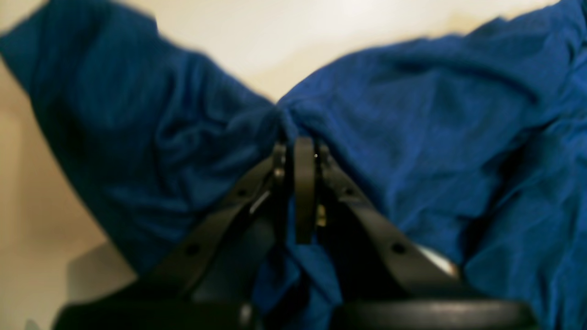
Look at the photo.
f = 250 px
Of point (407, 19) and point (107, 65), which lies nearer to the camera? Tell me briefly.
Point (107, 65) is in front.
Check whether point (330, 23) lies at a greater depth than point (28, 124). Write 1 for yes and 0 for no.
1
Estimate depth: point (92, 227). Tell me briefly.
Close to 120 millimetres.
What's the 3D distance point (107, 65) to point (102, 236)? Tell me briefly.
roughly 83 millimetres
Could you estimate how far point (458, 16) is from the camera? Tell me briefly.
Depth: 185 millimetres.
Depth reading at point (102, 236)? Tell me briefly.
121 millimetres, roughly.
What's the as-the-crow-flies distance from point (407, 19) to point (28, 124)? Tell me briefly.
approx 233 millimetres
